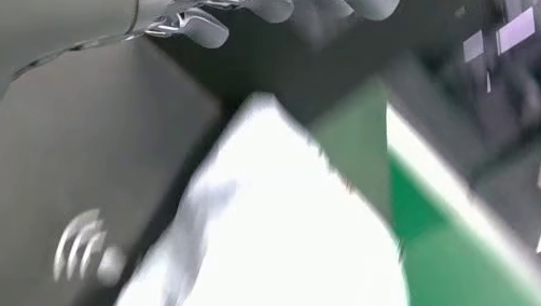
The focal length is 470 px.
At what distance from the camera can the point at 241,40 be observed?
0.305m

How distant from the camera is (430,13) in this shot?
0.271 metres

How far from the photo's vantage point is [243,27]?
30.0 centimetres

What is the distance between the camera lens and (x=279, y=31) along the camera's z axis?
0.971 ft

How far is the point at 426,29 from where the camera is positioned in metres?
0.277
